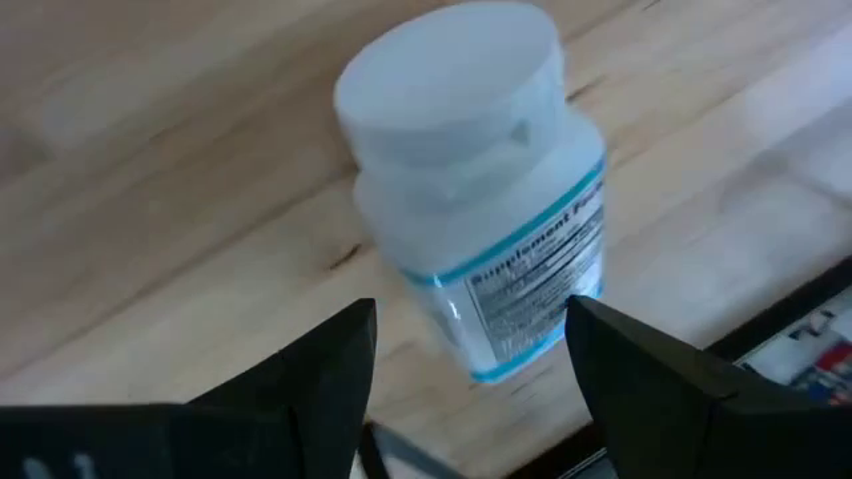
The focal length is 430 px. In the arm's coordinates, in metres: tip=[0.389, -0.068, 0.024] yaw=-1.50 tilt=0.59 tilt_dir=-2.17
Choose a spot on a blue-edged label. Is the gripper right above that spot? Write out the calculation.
Blue-edged label: at (535, 277)
Going straight down, the gripper lands at: (471, 315)
Error right in the picture: about 0.008 m
Error up in the picture: about 0.018 m
Picture right, in the arm's axes = (cos(yaw), sin(yaw)) = (cos(-1.50), sin(-1.50)) = (0.071, -0.997)
Picture up, in the arm's axes = (-sin(yaw), cos(yaw)) = (0.997, 0.071)
Move = error right * picture right + error up * picture up = 0.008 * (0.071, -0.997) + 0.018 * (0.997, 0.071) = (0.019, -0.007) m
Goal = tip + move = (0.389, -0.068) + (0.019, -0.007) = (0.408, -0.075) m
Distance to move = sqrt(0.019^2 + (-0.007)^2) = 0.02025 m
Lined up (within 0.02 m)? 0.02025 >= 0.02, so no
